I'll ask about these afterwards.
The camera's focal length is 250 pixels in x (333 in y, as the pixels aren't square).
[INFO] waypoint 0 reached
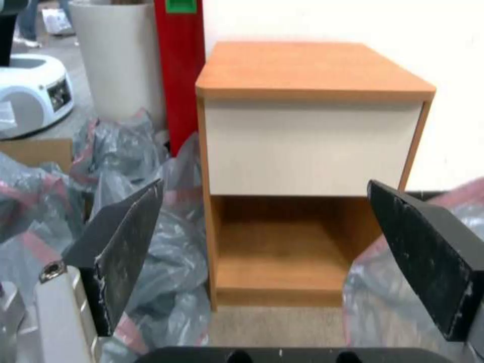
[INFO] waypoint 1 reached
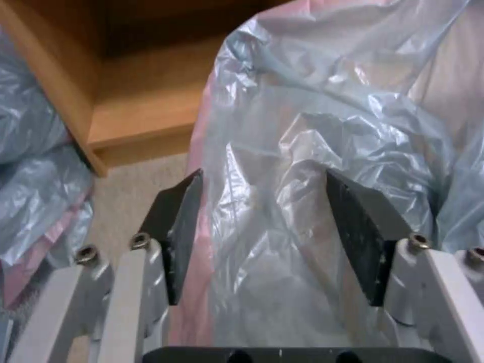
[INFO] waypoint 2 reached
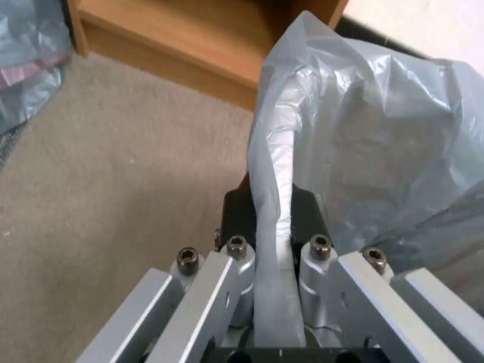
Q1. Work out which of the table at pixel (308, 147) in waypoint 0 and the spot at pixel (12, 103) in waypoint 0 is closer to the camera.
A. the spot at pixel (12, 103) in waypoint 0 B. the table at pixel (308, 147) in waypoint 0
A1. B

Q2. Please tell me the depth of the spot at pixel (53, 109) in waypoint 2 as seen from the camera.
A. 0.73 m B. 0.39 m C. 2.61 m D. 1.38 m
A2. B

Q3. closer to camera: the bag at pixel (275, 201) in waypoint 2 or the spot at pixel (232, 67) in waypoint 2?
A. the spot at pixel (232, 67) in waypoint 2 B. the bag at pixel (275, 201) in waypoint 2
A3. B

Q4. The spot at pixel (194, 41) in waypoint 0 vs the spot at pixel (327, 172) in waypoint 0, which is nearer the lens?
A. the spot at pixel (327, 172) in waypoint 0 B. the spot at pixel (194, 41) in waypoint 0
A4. A

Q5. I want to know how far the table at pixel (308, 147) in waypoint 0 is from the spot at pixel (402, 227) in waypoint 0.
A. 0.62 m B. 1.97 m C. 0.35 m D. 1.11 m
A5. C

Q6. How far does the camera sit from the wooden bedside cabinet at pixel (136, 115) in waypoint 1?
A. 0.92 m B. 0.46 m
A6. B

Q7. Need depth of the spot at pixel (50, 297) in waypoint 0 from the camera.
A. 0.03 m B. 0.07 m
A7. B

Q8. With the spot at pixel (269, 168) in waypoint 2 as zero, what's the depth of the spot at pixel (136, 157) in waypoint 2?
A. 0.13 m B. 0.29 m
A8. B

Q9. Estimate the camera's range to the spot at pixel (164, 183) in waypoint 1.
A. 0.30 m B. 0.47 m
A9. B

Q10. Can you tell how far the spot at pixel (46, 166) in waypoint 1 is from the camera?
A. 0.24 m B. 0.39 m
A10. B

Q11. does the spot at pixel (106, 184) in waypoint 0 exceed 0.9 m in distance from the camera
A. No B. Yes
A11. A

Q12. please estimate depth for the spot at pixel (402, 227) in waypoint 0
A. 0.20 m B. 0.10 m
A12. B

